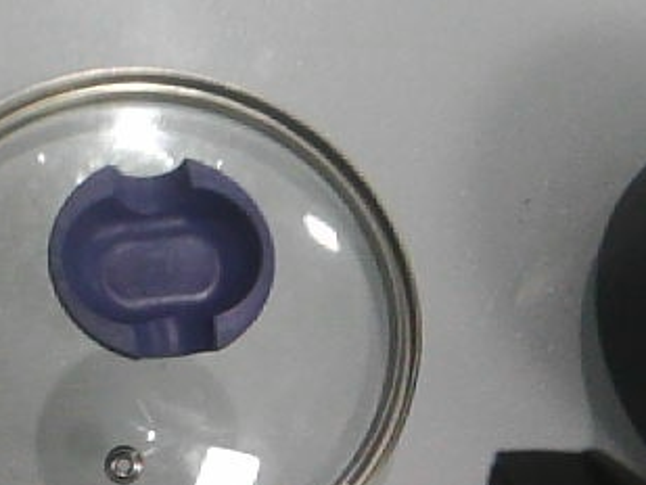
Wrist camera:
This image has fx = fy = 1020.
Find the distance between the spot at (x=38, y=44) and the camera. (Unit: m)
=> About 0.354 m.
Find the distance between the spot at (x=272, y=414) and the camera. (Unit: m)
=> About 0.322 m.
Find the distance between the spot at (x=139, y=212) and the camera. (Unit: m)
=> About 0.280 m.
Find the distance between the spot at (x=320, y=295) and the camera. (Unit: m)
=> About 0.341 m.
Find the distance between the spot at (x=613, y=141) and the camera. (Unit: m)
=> About 0.389 m.
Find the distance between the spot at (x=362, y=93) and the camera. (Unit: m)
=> About 0.375 m.
